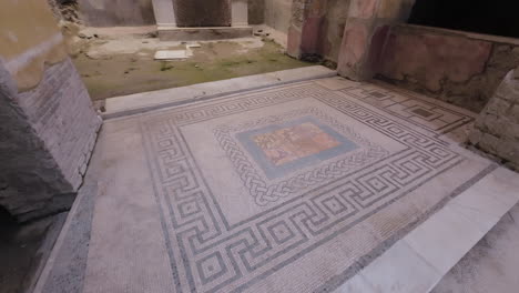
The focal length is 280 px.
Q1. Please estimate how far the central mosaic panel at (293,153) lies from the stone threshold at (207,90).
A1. roughly 1495 millimeters

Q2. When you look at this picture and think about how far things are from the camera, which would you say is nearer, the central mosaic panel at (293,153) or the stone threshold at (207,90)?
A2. the central mosaic panel

